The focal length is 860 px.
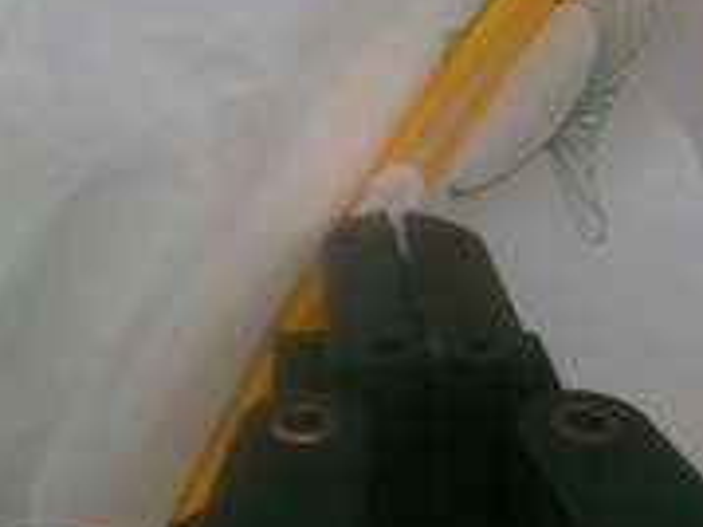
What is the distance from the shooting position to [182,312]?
0.366 ft

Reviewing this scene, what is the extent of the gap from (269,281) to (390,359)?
0.040 meters

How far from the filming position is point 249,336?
4.53 inches

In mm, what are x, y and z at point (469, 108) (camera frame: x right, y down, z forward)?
(20, -26, 144)

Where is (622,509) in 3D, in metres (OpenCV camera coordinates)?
(0.019, 0.017, 0.062)

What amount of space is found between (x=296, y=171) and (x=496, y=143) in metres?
0.048

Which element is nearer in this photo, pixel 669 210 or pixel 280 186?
pixel 280 186

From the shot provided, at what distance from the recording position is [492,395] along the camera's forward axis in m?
0.079

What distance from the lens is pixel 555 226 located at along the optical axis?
190 mm

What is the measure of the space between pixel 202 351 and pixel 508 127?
74 mm

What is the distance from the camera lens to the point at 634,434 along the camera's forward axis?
0.231 feet

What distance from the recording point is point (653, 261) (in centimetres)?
19.6

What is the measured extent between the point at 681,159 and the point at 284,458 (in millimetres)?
166

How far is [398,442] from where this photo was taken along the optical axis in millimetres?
79

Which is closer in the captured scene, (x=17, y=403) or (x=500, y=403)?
(x=500, y=403)

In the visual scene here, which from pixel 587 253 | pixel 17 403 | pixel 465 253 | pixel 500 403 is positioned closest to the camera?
pixel 500 403

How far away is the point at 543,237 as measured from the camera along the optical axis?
187mm

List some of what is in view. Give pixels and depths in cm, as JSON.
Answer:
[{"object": "small white tuft", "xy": [394, 190], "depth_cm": 12.6}]
